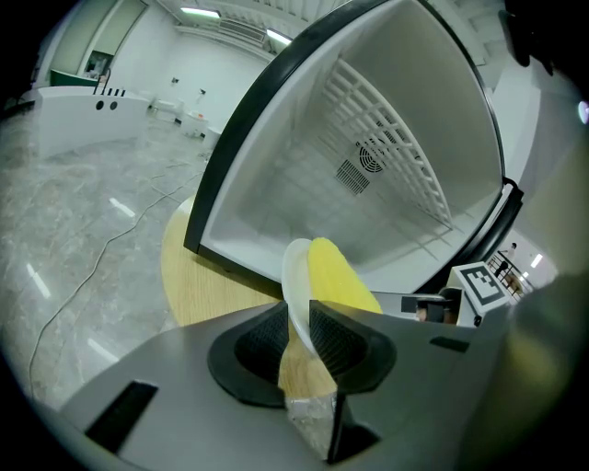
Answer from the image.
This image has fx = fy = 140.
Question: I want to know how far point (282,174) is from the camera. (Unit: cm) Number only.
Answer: 30.7

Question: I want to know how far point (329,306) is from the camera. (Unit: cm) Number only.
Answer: 8.9

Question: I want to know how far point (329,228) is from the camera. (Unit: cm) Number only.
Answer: 38.8

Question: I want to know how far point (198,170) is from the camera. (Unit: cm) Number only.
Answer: 166.3

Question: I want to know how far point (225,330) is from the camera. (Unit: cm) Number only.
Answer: 5.5

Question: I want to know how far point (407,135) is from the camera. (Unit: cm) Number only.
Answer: 12.5

